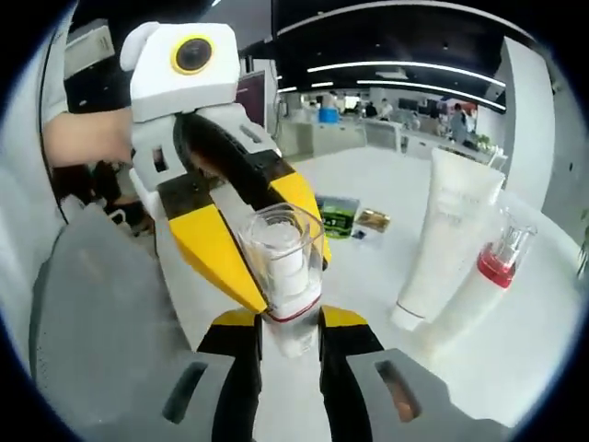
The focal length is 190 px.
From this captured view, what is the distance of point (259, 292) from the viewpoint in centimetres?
7.0

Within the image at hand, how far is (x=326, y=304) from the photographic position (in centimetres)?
22.1

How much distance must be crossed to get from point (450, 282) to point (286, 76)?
5728mm

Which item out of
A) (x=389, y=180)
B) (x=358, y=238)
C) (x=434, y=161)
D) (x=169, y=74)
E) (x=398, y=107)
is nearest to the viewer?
(x=169, y=74)

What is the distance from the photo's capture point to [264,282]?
7.1cm

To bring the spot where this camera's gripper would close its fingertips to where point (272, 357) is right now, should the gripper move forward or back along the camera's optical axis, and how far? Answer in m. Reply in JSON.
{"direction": "forward", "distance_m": 0.037}

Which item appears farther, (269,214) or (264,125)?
(264,125)

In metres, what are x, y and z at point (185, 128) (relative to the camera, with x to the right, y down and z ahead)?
(-0.070, -0.061, 0.104)

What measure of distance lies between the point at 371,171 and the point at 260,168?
63.2 cm

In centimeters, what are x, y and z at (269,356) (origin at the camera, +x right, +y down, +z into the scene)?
(-2.3, 14.0, 16.6)

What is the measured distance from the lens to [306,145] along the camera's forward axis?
359.0cm

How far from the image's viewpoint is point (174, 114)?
96 mm

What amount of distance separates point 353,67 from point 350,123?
3062mm

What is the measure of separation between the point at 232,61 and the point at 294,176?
0.094m

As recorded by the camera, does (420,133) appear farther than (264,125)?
Yes

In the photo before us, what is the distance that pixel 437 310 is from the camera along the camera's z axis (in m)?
0.139

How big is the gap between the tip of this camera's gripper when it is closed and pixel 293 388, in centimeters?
10.3

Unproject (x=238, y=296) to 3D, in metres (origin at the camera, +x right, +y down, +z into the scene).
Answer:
(-0.020, 0.028, 0.067)

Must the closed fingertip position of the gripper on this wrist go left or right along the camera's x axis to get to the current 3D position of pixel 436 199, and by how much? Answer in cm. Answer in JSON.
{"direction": "right", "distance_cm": 9.4}

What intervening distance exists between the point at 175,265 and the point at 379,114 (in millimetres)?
5594

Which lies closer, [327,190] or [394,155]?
[327,190]

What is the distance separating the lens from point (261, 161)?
0.100 metres

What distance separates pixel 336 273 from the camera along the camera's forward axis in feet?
0.858

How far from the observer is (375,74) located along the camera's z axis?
369.6 centimetres

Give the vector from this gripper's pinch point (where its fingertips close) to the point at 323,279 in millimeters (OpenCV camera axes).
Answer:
(32, 24, 128)

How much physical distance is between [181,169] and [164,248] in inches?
13.38

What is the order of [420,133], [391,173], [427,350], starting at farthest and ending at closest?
[420,133] → [391,173] → [427,350]
